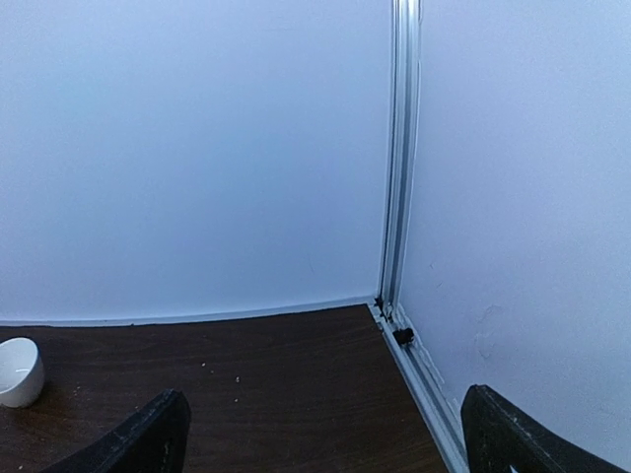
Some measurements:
**Question:** Estimate how far from the lens the point at 86,435 is. Report lengths in cm. A rough figure will do.
**Answer:** The picture puts the point at 86,435 at a depth of 29 cm.

**Question:** Are the camera and the point at 574,300 less than 9 cm apart? True or false?
**Answer:** False

**Question:** Report the depth difference of the point at 307,326 with respect to the point at 218,91. Report lengths in cm. A rough figure will do.
**Answer:** Measured from the camera, the point at 307,326 sits behind the point at 218,91 by 10 cm.

**Question:** For the log: distance between the point at 218,91 and the point at 307,326, in cm? A rough figure will do.
**Answer:** The distance separating the point at 218,91 and the point at 307,326 is roughly 37 cm.

**Question:** What distance is the point at 266,440 from the camera at, in cm? A rough figure will do.
**Answer:** The point at 266,440 appears at a camera distance of 32 cm.

**Question:** Identify whichever of the point at 178,334 and the point at 588,344 lies farther from the camera.
**Answer:** As for the point at 178,334 and the point at 588,344, the farther away is the point at 178,334.

